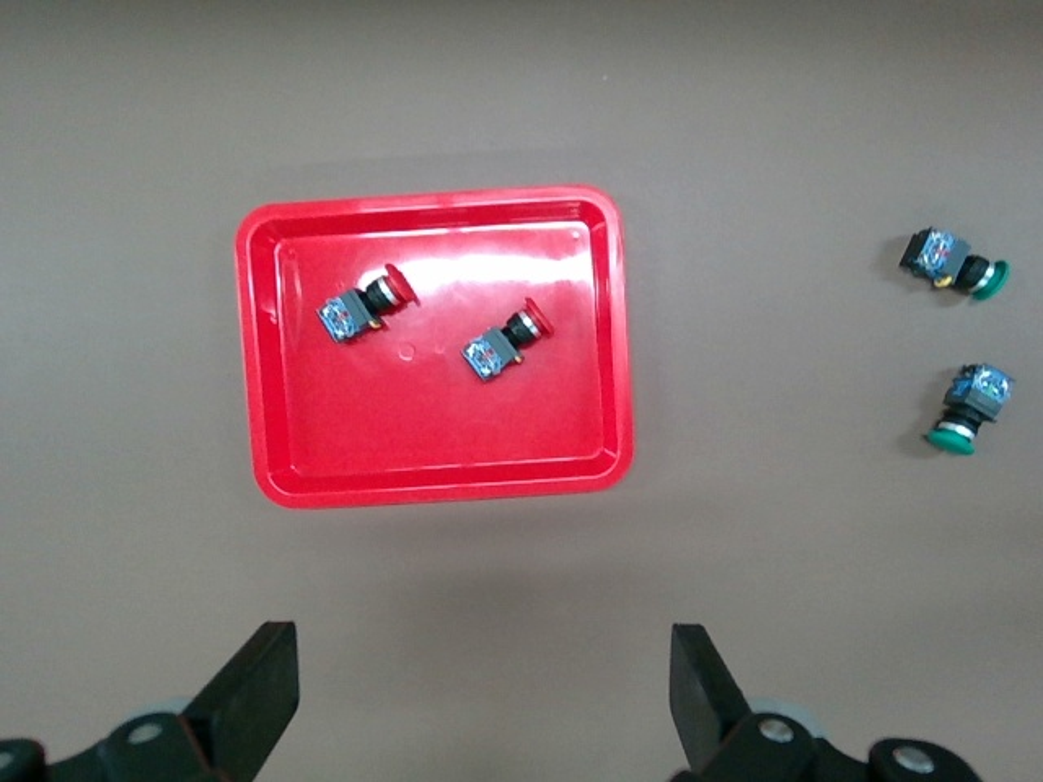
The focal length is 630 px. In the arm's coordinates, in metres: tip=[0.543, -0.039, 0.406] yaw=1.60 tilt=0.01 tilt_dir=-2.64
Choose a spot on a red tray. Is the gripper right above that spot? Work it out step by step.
Red tray: at (378, 419)
Spot straight below the gripper: (517, 429)
Gap right in the image ~ -0.125 m
Gap up in the image ~ 0.012 m
Image right, in the arm's axes = (cos(yaw), sin(yaw)) = (cos(1.60), sin(1.60)) = (-0.029, 1.000)
Image up, in the arm's axes = (-sin(yaw), cos(yaw)) = (-1.000, -0.029)
Move = gap right * image right + gap up * image up = -0.125 * (-0.029, 1.000) + 0.012 * (-1.000, -0.029) = (-0.008, -0.125) m
Target = tip + move = (0.543, -0.039) + (-0.008, -0.125) = (0.535, -0.164) m
Length of the move = sqrt((-0.008)**2 + (-0.125)**2) = 0.125 m
Lined up (within 0.02 m)? 0.125 >= 0.02, so no
